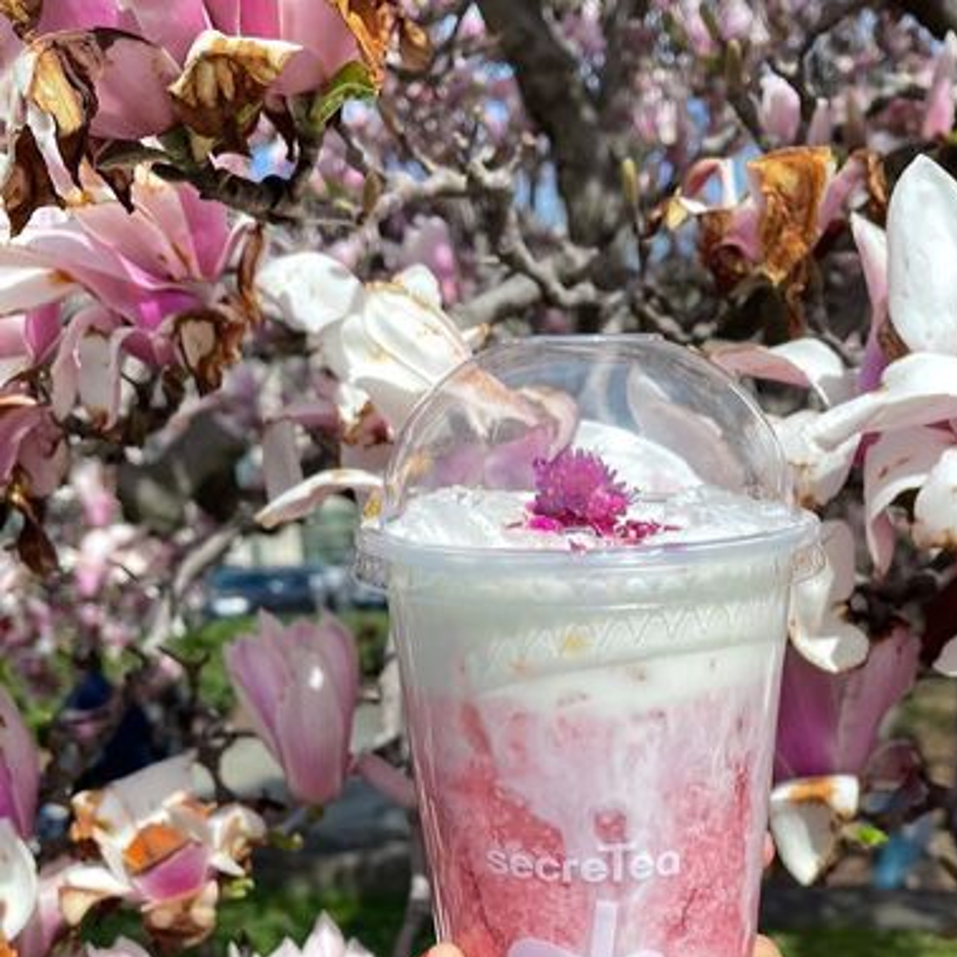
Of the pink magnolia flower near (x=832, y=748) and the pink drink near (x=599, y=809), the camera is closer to the pink drink.
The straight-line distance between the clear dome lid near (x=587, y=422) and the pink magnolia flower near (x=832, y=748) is 120 millimetres.
